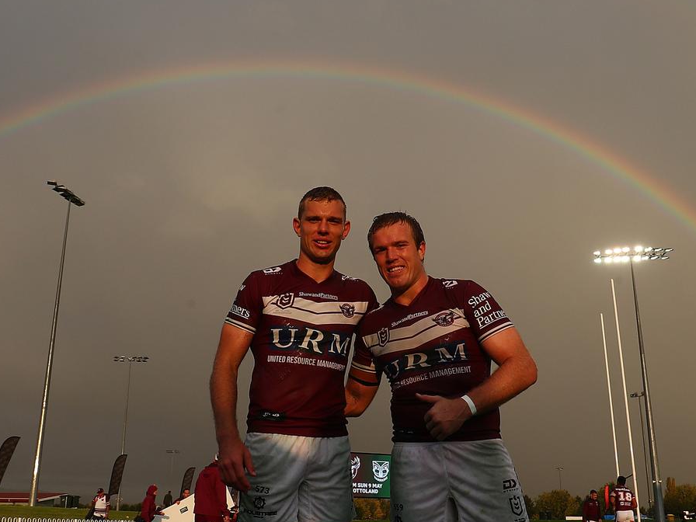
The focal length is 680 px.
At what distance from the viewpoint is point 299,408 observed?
3940 mm

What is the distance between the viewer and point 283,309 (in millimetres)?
4139

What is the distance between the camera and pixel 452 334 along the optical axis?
154 inches

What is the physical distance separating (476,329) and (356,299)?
2.71 ft

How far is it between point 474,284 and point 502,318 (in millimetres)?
302

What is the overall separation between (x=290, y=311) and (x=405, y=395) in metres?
0.85

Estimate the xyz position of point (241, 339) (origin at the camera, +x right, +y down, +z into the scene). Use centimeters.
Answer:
(-64, 47, 409)

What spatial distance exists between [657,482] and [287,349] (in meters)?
39.5

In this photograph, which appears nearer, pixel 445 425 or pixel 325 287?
pixel 445 425

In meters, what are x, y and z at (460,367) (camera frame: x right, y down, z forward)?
(0.63, 0.60, 3.85)

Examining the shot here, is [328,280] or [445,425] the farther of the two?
[328,280]

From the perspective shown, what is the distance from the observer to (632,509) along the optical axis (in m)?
21.9

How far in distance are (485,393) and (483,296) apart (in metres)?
0.66

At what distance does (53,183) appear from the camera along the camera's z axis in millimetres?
38106

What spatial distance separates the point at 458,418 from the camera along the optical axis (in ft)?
11.0

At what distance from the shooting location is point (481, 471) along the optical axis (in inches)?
145

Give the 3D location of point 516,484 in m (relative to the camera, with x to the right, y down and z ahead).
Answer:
(0.92, 1.23, 3.77)

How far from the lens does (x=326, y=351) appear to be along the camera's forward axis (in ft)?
13.5

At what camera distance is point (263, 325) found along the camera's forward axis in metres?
4.15

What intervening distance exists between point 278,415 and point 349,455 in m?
0.51

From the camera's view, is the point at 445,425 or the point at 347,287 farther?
the point at 347,287
